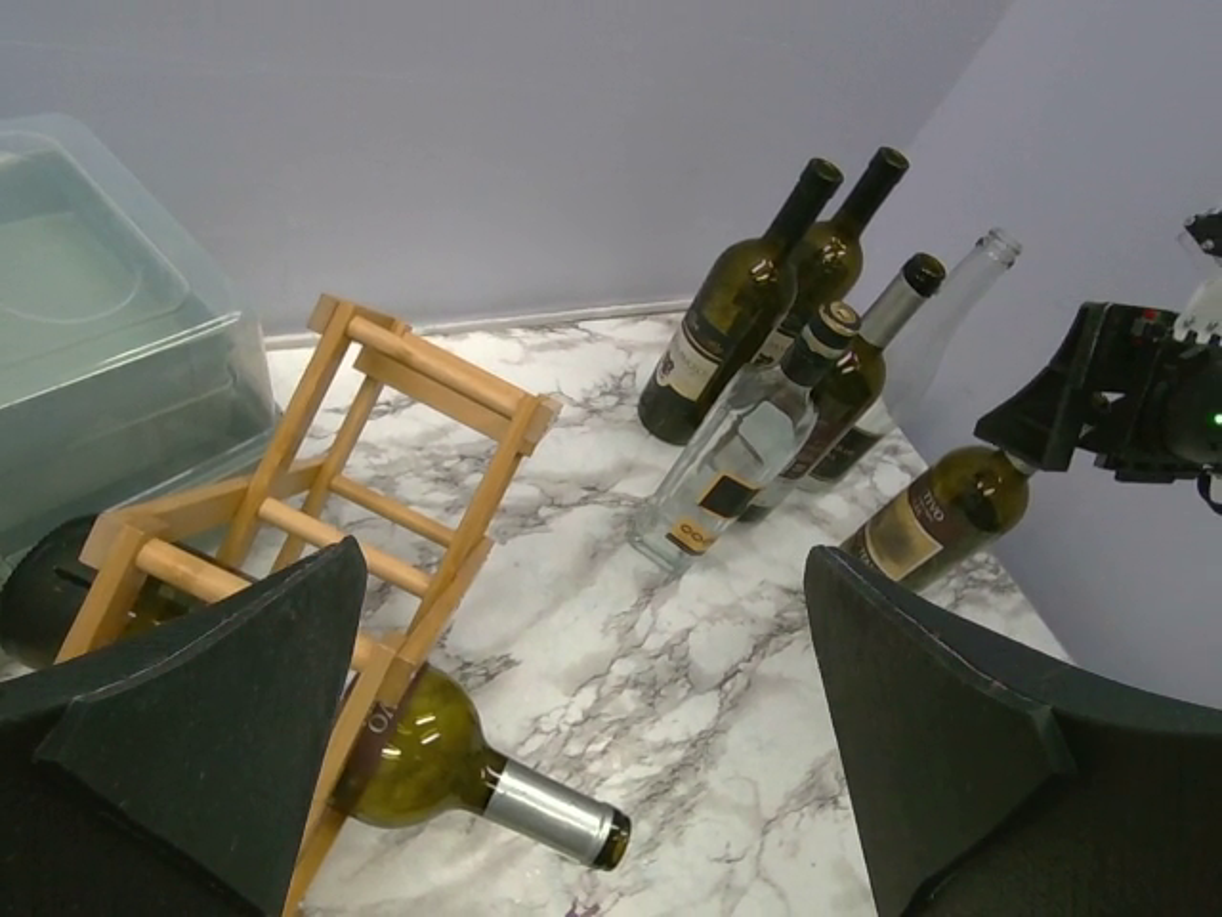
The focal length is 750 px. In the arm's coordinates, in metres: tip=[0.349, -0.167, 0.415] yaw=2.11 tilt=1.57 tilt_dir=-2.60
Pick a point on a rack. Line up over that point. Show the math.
Rack: pixel (128, 549)
Going straight down, the gripper lands at: (374, 910)
Gap right in the picture ≈ -0.129 m
Gap up in the picture ≈ 0.073 m
Picture right, in the arm's axes = (cos(yaw), sin(yaw)) = (cos(2.11), sin(2.11)) = (-0.513, 0.858)
Picture up, in the arm's axes = (-sin(yaw), cos(yaw)) = (-0.858, -0.513)
Move = gap right × picture right + gap up × picture up = -0.129 × (-0.513, 0.858) + 0.073 × (-0.858, -0.513) = (0.004, -0.148) m
Target = tip + move = (0.349, -0.167) + (0.004, -0.148) = (0.353, -0.315) m
Length of the move = √(0.004² + (-0.148)²) = 0.148 m
Already lined up (within 0.02 m)? 0.148 ≥ 0.02, so no
